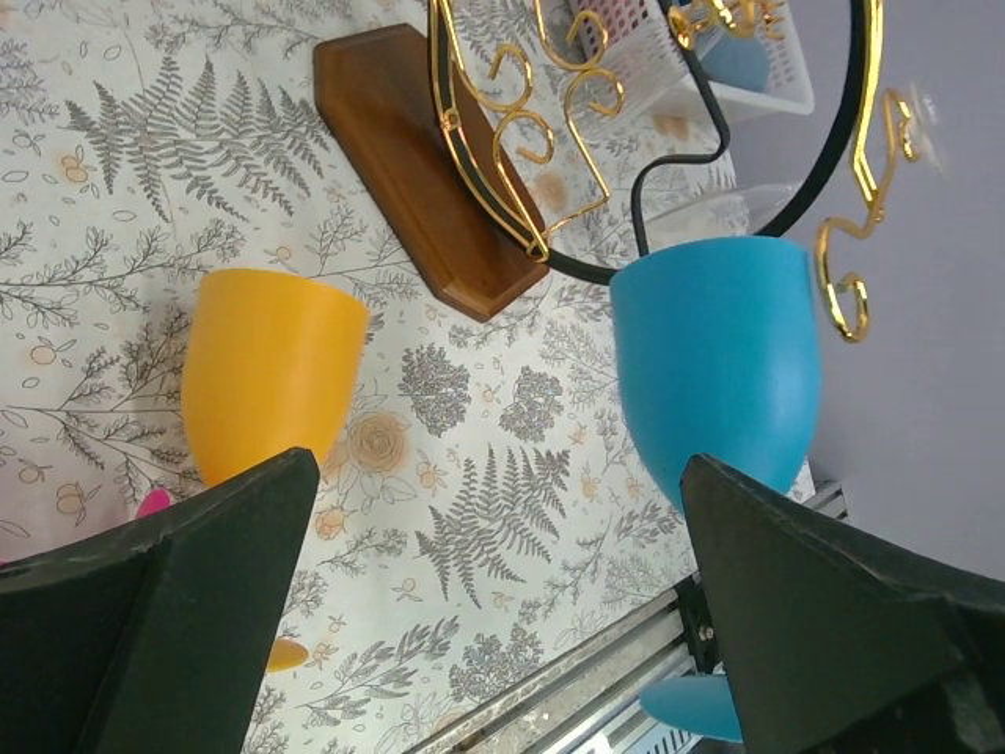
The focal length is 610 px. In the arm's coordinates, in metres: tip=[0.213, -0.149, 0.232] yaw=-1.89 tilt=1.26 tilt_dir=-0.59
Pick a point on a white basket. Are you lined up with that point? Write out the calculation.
White basket: pixel (644, 58)
Spot straight below the gripper: (214, 514)
Offset right in the image ≈ 0.205 m
Offset up in the image ≈ 0.316 m
Image right, in the arm's axes = (cos(yaw), sin(yaw)) = (cos(-1.89), sin(-1.89)) = (-0.314, -0.949)
Image up, in the arm's axes = (-sin(yaw), cos(yaw)) = (0.949, -0.314)
Move = offset right × image right + offset up × image up = 0.205 × (-0.314, -0.949) + 0.316 × (0.949, -0.314) = (0.236, -0.294) m
New position = tip + move = (0.213, -0.149) + (0.236, -0.294) = (0.449, -0.443) m
Distance to move = √(0.236² + (-0.294)²) = 0.377 m
Lined up (within 0.02 m)? 0.377 ≥ 0.02, so no
